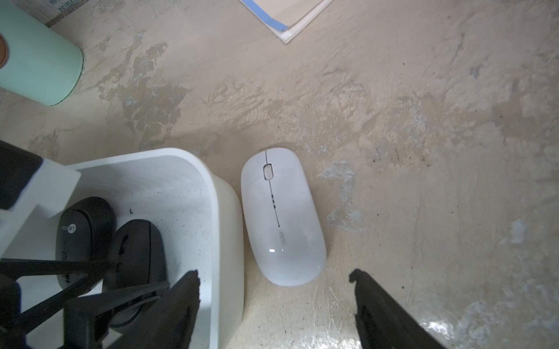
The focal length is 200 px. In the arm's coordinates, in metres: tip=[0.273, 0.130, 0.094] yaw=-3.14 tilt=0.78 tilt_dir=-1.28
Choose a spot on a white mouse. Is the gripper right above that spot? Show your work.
White mouse: at (286, 238)
Spot straight below the gripper: (297, 267)
Offset right in the image ≈ -0.007 m
Offset up in the image ≈ 0.020 m
Image right, in the arm's axes = (cos(yaw), sin(yaw)) = (cos(-3.14), sin(-3.14)) = (-1.000, -0.002)
Image up, in the arm's axes = (-sin(yaw), cos(yaw)) = (0.002, -1.000)
Move = offset right × image right + offset up × image up = -0.007 × (-1.000, -0.002) + 0.020 × (0.002, -1.000) = (0.007, -0.020) m
Target = tip + move = (0.273, 0.130) + (0.007, -0.020) = (0.280, 0.110) m
Length of the move = √(0.007² + (-0.020)²) = 0.021 m
Lined up (within 0.02 m)? 0.021 ≥ 0.02, so no
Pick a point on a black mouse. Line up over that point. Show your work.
Black mouse: at (88, 220)
Spot straight below the gripper: (297, 267)
Offset right in the image ≈ -0.225 m
Offset up in the image ≈ 0.033 m
Image right, in the arm's axes = (cos(yaw), sin(yaw)) = (cos(-3.14), sin(-3.14)) = (-1.000, -0.002)
Image up, in the arm's axes = (-sin(yaw), cos(yaw)) = (0.002, -1.000)
Move = offset right × image right + offset up × image up = -0.225 × (-1.000, -0.002) + 0.033 × (0.002, -1.000) = (0.225, -0.033) m
Target = tip + move = (0.273, 0.130) + (0.225, -0.033) = (0.498, 0.097) m
Length of the move = √(0.225² + (-0.033)²) = 0.227 m
Lined up before moving (within 0.02 m)? 0.227 ≥ 0.02, so no
